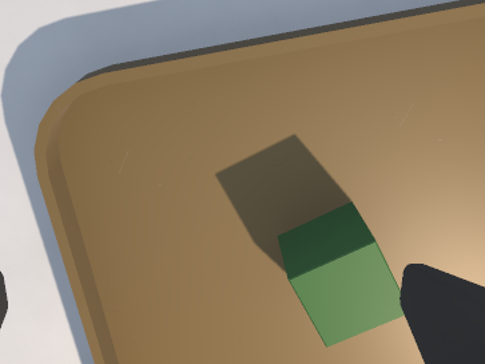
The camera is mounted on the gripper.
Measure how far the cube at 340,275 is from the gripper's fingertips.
11.8 centimeters
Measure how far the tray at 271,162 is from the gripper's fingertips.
13.3 centimeters
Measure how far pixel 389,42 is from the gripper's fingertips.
15.3 centimeters
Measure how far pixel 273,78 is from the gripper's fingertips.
13.3 centimeters
